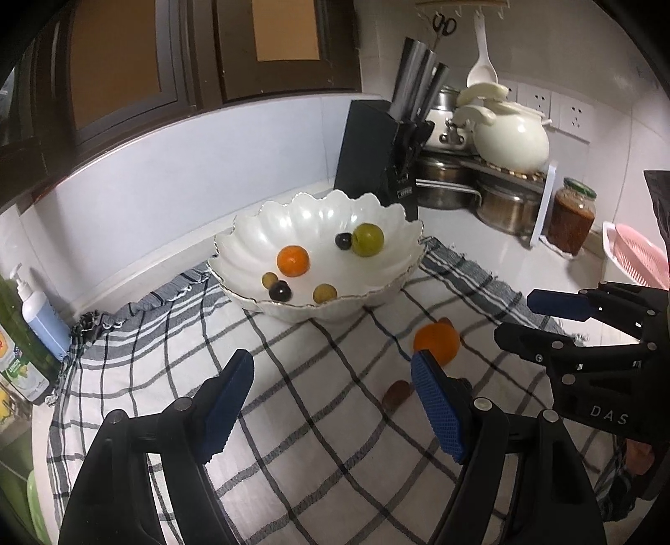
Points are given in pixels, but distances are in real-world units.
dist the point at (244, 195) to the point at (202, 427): 437 millimeters
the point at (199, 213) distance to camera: 388 millimeters
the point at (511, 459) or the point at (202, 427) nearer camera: the point at (202, 427)
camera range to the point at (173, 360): 263 millimeters
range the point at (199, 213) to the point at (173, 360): 252 millimeters
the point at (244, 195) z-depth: 430 millimeters
